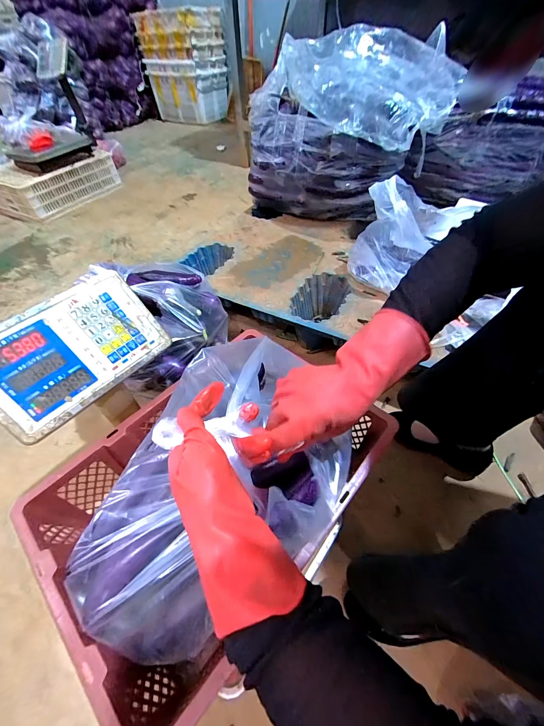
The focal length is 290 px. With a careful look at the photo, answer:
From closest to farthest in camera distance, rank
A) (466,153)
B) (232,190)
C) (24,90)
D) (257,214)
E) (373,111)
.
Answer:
1. (373,111)
2. (466,153)
3. (257,214)
4. (232,190)
5. (24,90)

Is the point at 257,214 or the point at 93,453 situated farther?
the point at 257,214

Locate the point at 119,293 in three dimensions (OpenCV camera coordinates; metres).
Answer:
(-0.240, -0.110, 0.451)

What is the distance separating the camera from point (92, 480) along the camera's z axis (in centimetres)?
46.9

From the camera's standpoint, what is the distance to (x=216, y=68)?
2065mm

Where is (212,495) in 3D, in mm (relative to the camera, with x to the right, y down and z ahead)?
(-46, 101, 220)

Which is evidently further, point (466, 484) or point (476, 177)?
point (476, 177)

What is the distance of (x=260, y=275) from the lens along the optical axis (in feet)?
2.848

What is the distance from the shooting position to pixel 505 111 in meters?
0.827

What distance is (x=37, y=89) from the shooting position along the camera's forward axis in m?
1.762

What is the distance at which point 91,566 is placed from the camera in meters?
0.329

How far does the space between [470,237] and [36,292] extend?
134.7 centimetres

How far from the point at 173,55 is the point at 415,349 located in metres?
2.745

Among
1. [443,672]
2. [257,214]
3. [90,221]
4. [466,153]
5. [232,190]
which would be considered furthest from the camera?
[232,190]

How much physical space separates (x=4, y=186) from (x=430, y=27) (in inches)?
73.59

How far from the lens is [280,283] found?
83.5 cm

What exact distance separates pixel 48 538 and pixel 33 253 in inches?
49.89

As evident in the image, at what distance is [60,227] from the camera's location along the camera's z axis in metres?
1.352

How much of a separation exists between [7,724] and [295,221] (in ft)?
4.343

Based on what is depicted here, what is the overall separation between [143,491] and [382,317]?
344mm

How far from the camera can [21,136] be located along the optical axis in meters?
1.425

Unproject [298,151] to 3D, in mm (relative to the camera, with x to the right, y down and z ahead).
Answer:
(86, -670, 911)

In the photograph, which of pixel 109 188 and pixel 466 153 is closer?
pixel 466 153
